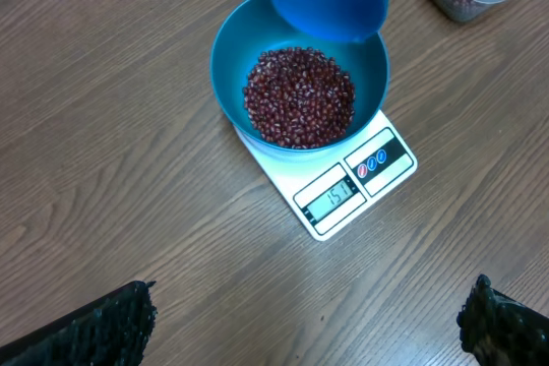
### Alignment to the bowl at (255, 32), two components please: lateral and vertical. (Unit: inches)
Correction is 2.4 inches left and 2.5 inches up.

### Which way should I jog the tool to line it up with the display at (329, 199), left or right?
Right, I think.

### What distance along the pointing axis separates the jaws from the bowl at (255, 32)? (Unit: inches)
12.2 inches.

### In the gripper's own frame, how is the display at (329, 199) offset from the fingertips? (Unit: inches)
Shift 0.7 inches right, 4.3 inches down and 10.1 inches forward.

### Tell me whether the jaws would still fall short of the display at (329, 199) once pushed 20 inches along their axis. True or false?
False

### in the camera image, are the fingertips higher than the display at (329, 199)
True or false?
False.

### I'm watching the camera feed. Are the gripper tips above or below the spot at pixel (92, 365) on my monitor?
The gripper tips appear above the spot at pixel (92, 365) in the image.

